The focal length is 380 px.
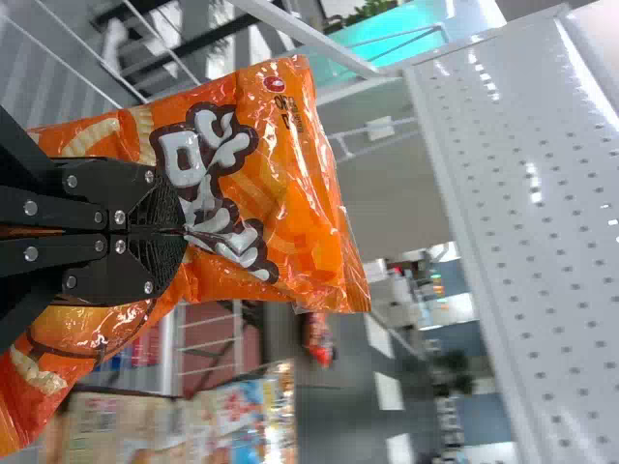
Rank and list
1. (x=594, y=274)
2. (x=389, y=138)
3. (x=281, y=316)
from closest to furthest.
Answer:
(x=594, y=274), (x=281, y=316), (x=389, y=138)

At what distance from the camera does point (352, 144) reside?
6.173 ft

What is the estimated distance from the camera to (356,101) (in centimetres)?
202.1

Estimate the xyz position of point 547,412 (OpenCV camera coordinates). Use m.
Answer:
(0.181, 0.142, 0.292)

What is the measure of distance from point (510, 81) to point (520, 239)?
0.19 metres

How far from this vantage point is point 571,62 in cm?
40.1

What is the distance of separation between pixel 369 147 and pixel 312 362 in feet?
3.26

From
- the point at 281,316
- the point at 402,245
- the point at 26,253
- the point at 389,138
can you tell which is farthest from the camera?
the point at 402,245

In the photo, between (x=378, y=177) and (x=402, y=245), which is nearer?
(x=378, y=177)

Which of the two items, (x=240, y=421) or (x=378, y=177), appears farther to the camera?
(x=378, y=177)

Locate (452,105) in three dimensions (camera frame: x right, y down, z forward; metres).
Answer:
(0.156, -0.140, 0.428)

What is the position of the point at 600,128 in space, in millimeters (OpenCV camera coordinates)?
(275, -98, 363)

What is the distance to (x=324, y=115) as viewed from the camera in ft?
6.83

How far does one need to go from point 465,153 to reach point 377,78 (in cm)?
16.2

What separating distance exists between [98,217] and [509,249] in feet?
1.11

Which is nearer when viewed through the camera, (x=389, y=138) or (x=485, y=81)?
(x=485, y=81)

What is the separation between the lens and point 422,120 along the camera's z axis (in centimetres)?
43.3

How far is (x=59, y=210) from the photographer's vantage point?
106 millimetres

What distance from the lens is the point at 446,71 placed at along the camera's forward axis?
17.73 inches

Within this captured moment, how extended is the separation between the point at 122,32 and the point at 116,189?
237.0 cm

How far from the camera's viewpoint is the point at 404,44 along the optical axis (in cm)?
190.6

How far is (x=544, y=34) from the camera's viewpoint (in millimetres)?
427

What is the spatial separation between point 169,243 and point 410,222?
196.7 cm
